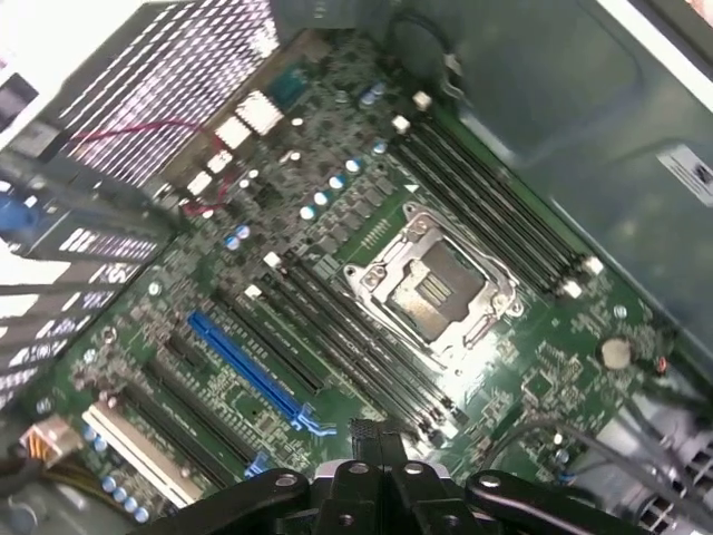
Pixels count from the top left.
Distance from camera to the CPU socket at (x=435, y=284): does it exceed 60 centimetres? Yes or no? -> no
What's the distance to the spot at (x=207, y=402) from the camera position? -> 28.3 centimetres or so.
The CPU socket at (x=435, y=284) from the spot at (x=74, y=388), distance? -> Somewhere around 24.3 centimetres.
